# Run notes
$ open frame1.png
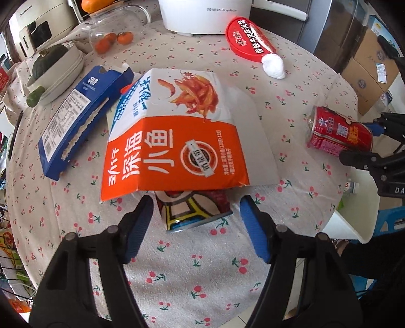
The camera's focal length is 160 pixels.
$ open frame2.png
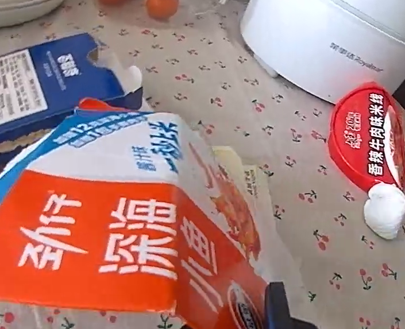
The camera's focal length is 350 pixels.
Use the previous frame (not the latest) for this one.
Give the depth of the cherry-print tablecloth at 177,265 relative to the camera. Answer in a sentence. That's 112 mm.
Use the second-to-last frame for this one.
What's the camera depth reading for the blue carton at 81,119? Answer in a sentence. That's 137 mm.
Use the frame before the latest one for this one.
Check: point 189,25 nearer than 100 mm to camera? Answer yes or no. No
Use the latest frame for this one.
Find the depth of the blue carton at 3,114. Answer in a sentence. Its depth is about 187 mm.
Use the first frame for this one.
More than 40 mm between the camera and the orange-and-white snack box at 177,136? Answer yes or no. Yes
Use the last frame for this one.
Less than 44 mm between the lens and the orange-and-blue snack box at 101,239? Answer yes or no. No
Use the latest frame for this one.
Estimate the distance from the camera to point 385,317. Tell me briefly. Depth: 214 mm.
